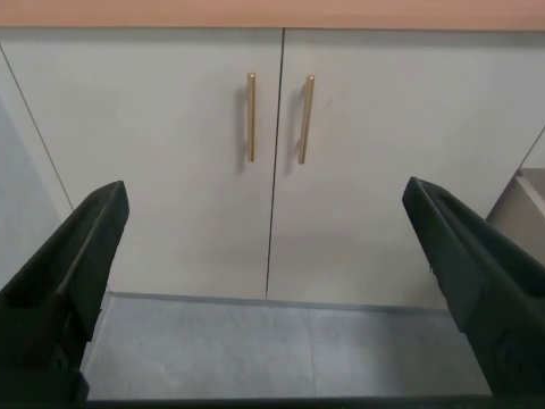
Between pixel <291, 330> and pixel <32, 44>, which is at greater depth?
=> pixel <291, 330>
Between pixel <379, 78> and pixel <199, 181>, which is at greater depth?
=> pixel <199, 181>
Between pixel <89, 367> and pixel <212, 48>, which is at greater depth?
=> pixel <89, 367>
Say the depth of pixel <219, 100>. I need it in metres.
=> 0.554
